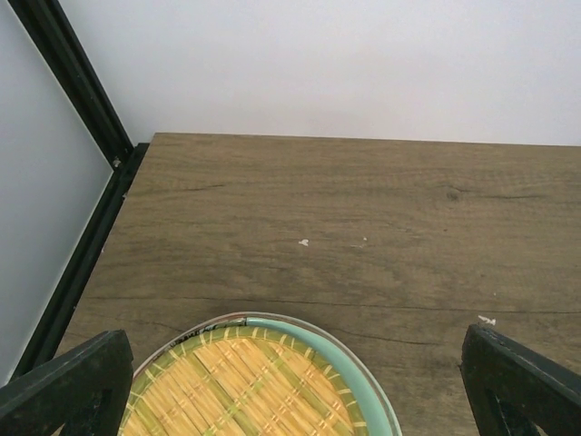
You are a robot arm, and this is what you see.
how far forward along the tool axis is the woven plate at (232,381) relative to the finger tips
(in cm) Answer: 11 cm
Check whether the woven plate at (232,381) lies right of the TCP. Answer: no
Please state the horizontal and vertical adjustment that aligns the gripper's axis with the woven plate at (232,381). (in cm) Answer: left: 5 cm; down: 14 cm
